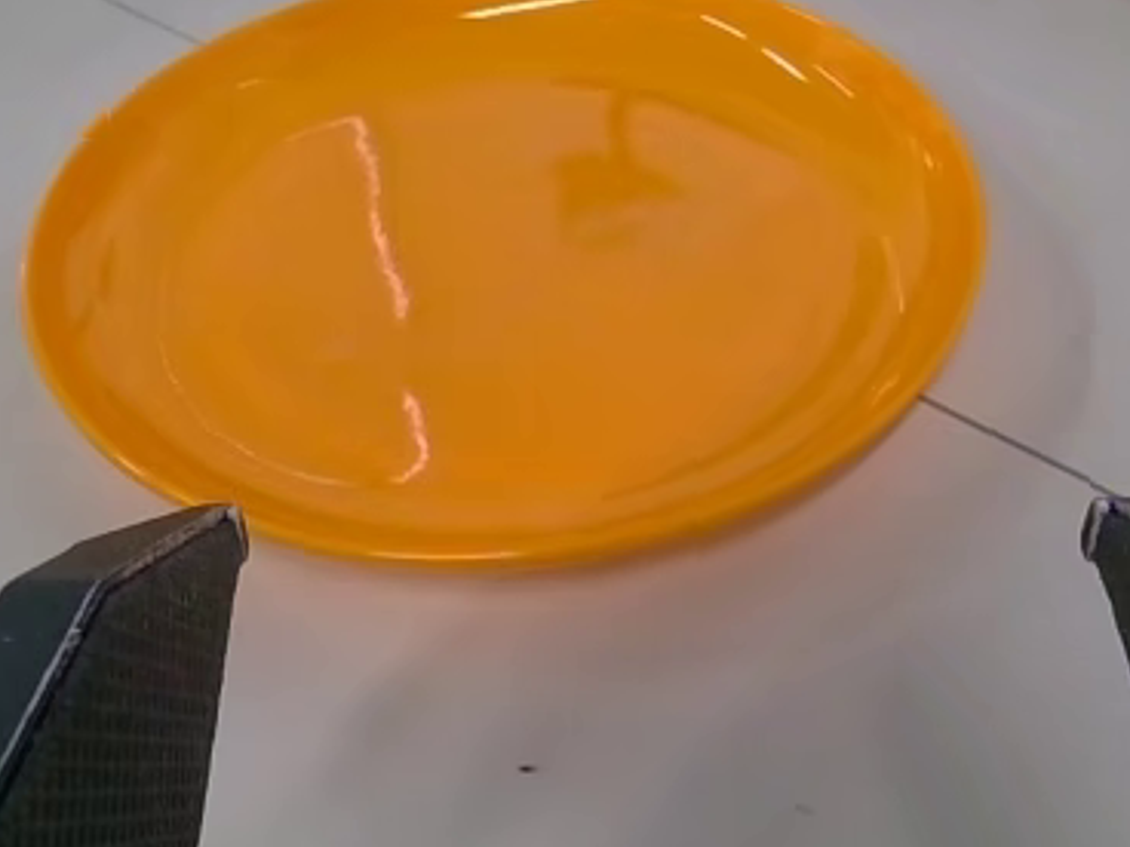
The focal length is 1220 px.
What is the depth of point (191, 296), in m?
0.267
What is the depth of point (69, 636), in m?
0.072
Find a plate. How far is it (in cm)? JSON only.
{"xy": [483, 265], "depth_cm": 26.9}
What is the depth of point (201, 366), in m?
0.251
